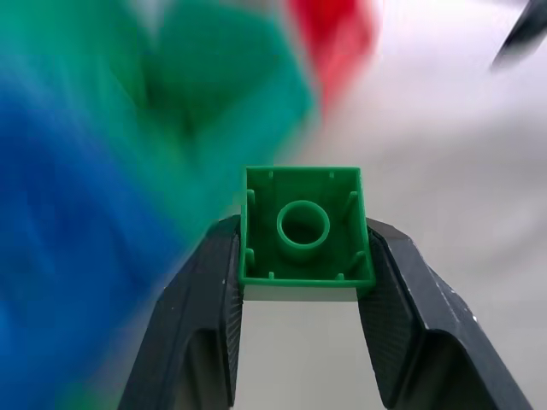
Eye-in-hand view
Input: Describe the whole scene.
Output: Two black gripper fingers hold a green toy brick with its hollow, tubed side facing the camera. Behind it, out of focus, are blue, green and red shapes on the left and top. The rest of the background is pale, with a dark object partly in view at the top right corner.
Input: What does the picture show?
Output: A black two-fingered gripper holds a small green plastic brick above a pale surface, with blurry colourful shapes behind it.
Input: Which one is more in the foreground, the point at (351, 238) or the point at (216, 300)?
Output: The point at (216, 300)
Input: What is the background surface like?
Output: A plain, pale whitish-grey surface
Input: Tell me how far into the scene the point at (335, 203) sits, measured from the camera. In cm, please.
Output: ~9.6cm
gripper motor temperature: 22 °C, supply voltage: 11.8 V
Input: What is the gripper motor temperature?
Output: The gripper motor temperature is 22 °C.
